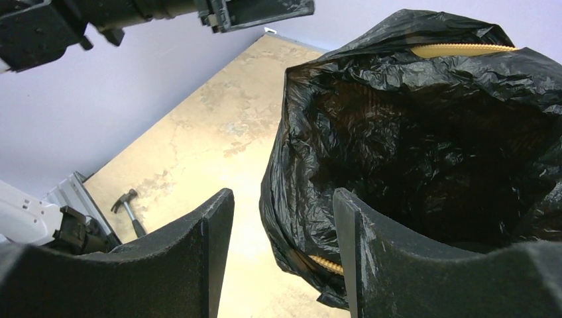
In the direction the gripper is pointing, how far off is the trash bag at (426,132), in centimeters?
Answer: approx. 17.9 cm
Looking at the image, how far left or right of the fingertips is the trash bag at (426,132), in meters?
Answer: right: 0.170 m
